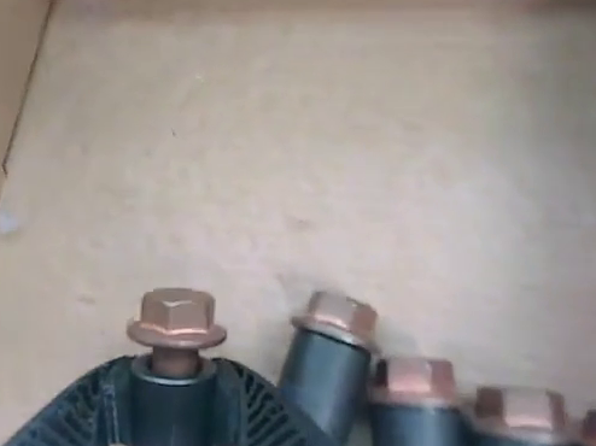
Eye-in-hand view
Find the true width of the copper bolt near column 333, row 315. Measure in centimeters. 1.1 cm wide.
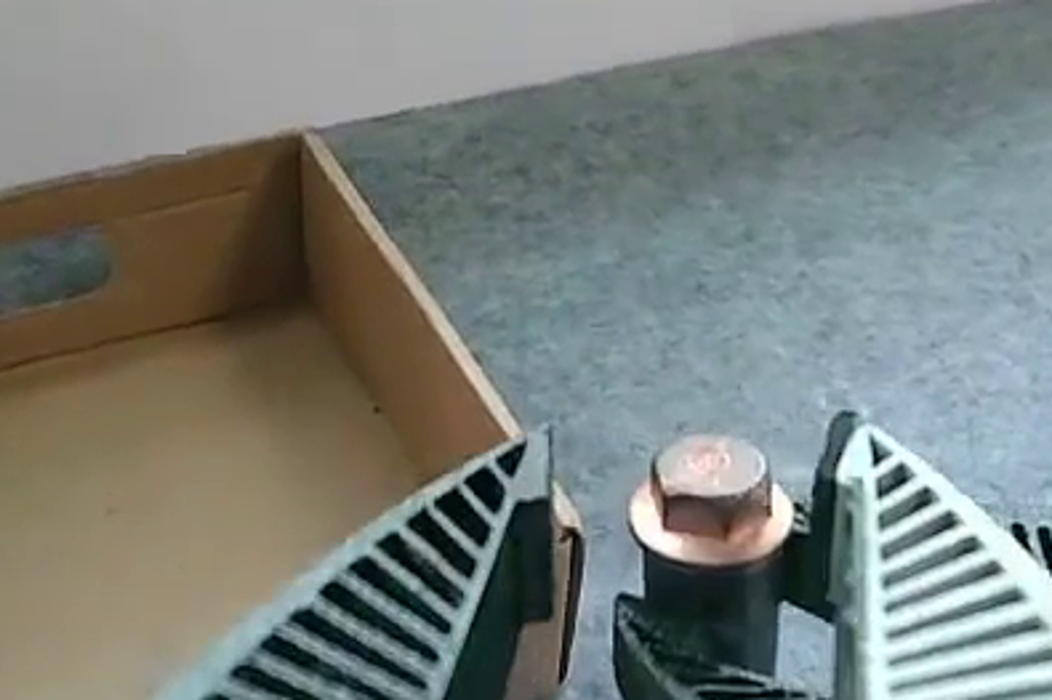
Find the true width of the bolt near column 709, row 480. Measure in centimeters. 1.4 cm wide.
